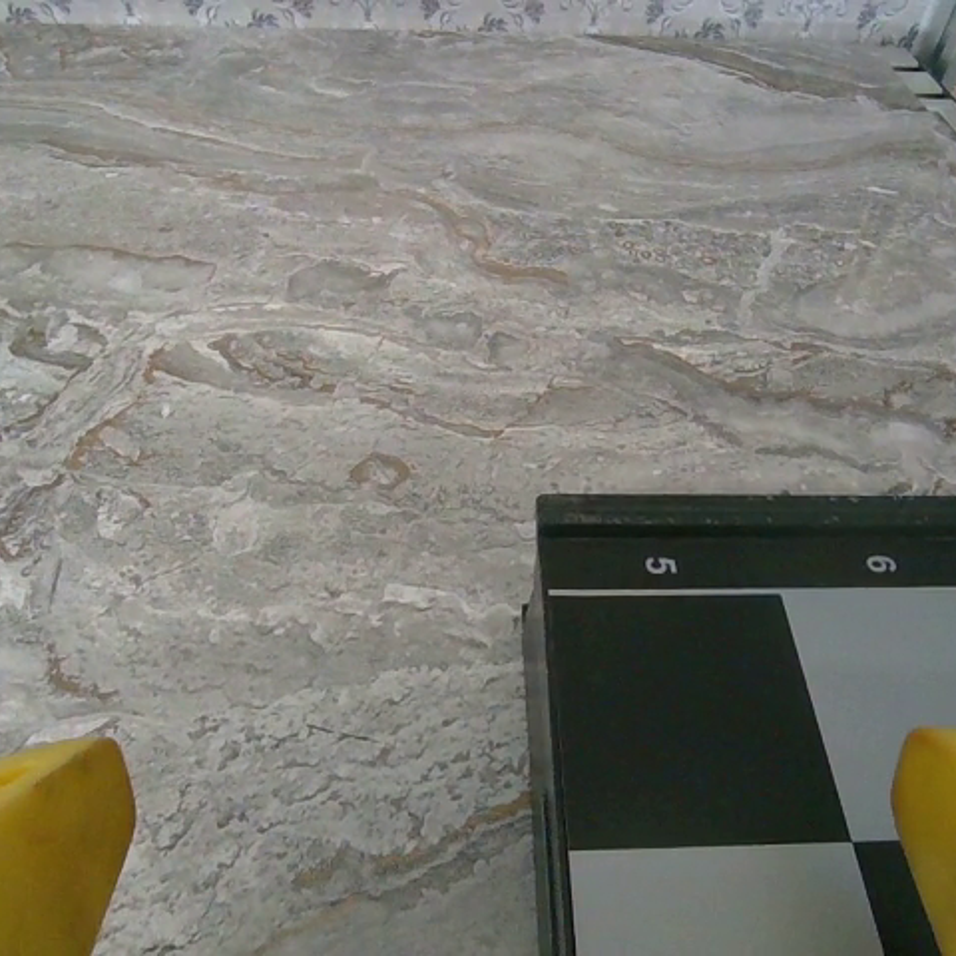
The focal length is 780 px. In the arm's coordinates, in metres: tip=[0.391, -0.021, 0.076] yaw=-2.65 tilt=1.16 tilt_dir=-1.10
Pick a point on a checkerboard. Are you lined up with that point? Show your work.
Checkerboard: at (735, 656)
Going straight down, the gripper lands at: (499, 895)
Gap right in the image ≈ 0.037 m
Gap up in the image ≈ 0.026 m
Image right, in the arm's axes = (cos(yaw), sin(yaw)) = (cos(-2.65), sin(-2.65)) = (-0.882, -0.472)
Image up, in the arm's axes = (-sin(yaw), cos(yaw)) = (0.472, -0.882)
Move = gap right × image right + gap up × image up = 0.037 × (-0.882, -0.472) + 0.026 × (0.472, -0.882) = (-0.020, -0.040) m
Goal = tip + move = (0.391, -0.021) + (-0.020, -0.040) = (0.371, -0.061) m
Distance to move = √((-0.020)² + (-0.040)²) = 0.045 m
Lined up (within 0.02 m)? 0.045 ≥ 0.02, so no
